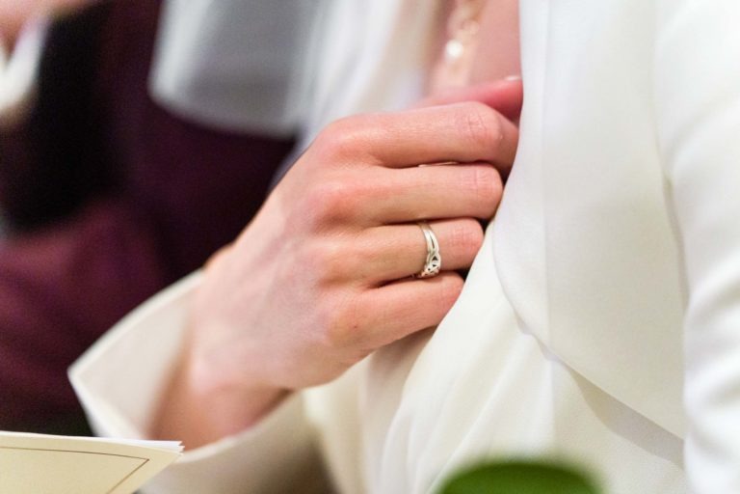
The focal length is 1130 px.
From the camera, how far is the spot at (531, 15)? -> Approximately 352 mm
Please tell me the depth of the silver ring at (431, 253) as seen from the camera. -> Approximately 384 mm
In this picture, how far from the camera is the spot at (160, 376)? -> Approximately 520 mm
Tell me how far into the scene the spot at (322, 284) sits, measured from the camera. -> Approximately 388 mm
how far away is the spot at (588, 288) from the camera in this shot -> Approximately 341 mm
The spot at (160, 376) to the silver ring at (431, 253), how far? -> Approximately 188 mm
